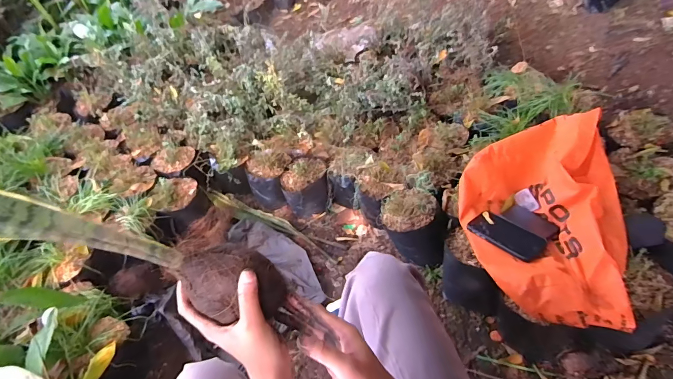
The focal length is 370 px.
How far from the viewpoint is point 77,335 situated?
2.791 ft

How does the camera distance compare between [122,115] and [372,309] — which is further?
[122,115]

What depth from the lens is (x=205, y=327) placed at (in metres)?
0.370

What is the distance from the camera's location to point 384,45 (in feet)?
4.819

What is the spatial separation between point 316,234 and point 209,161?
43.9 centimetres

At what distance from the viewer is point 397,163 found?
1092 millimetres

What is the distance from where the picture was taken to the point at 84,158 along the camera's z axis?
1.268m

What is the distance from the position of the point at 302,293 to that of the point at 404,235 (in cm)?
33.2

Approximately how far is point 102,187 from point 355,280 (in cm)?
96.2

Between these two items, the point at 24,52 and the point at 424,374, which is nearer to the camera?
the point at 424,374

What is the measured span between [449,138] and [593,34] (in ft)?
2.143

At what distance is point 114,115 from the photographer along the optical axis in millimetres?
1421

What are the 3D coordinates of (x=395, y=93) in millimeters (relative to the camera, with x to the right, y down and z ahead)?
(191, -308, 1189)

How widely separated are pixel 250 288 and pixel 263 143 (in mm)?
879

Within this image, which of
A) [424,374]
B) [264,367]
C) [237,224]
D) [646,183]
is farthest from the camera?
[237,224]

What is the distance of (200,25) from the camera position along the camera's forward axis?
1.541 m

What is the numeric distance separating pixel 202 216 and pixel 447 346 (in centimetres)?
88.1

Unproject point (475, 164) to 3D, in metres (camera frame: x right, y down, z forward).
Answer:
(0.316, -0.057, 0.841)

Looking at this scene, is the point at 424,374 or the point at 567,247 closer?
the point at 424,374

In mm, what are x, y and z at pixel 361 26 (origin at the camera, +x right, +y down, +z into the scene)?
(119, -784, 1772)

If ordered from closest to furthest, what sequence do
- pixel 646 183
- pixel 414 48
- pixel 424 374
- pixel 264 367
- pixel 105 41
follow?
1. pixel 264 367
2. pixel 424 374
3. pixel 646 183
4. pixel 414 48
5. pixel 105 41

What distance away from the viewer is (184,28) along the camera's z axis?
155.5 centimetres

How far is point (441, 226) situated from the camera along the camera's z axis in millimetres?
943
